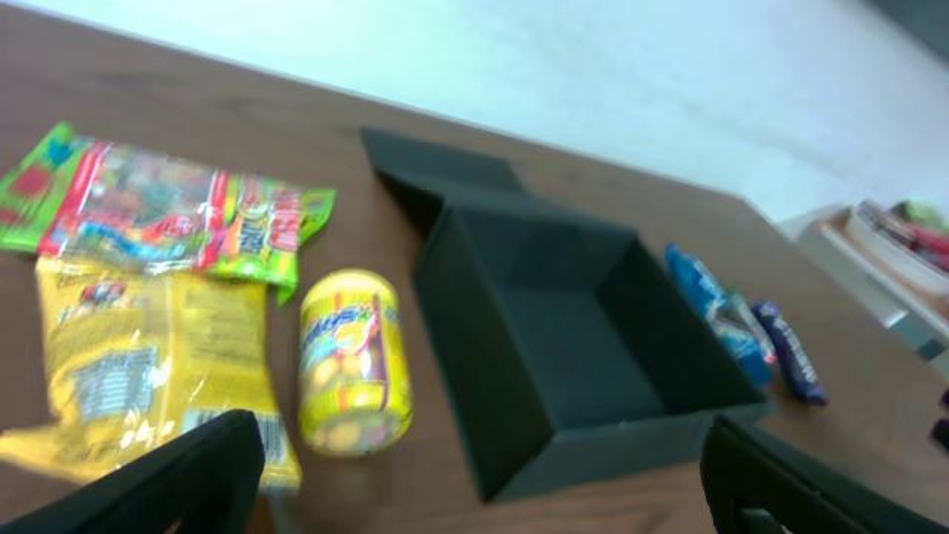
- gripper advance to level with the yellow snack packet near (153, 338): 0.10 m
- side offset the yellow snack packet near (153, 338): left by 0.14 m
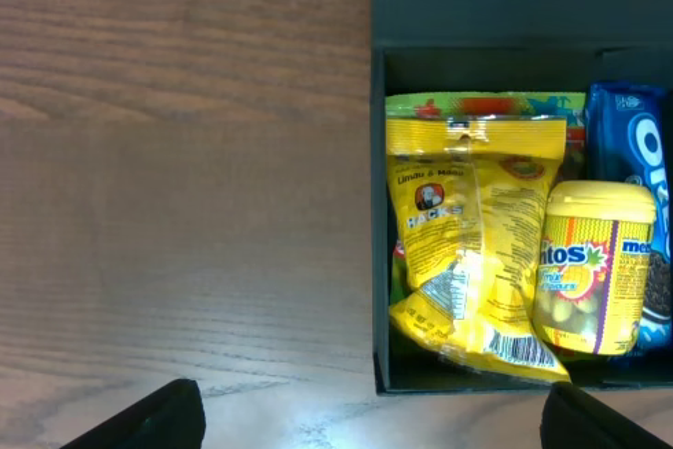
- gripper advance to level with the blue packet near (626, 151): 0.20 m
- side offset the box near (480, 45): right by 0.06 m
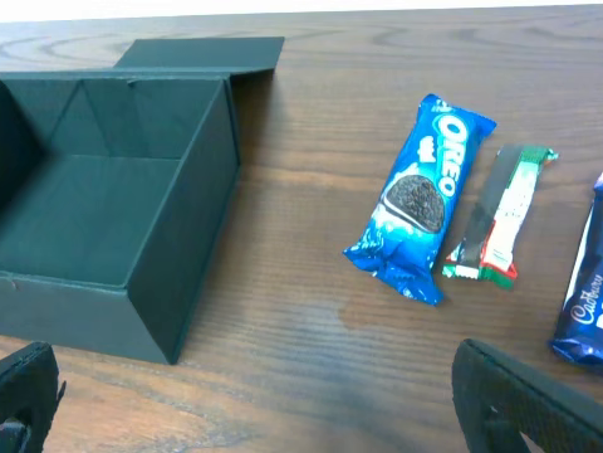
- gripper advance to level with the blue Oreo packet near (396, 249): 0.13 m
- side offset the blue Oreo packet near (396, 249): right by 0.08 m
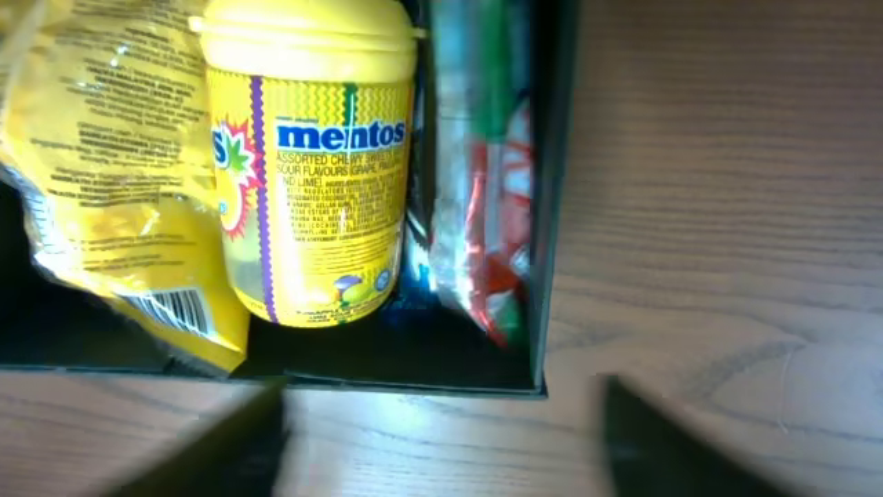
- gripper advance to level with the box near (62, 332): 0.05 m
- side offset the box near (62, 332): left by 0.13 m
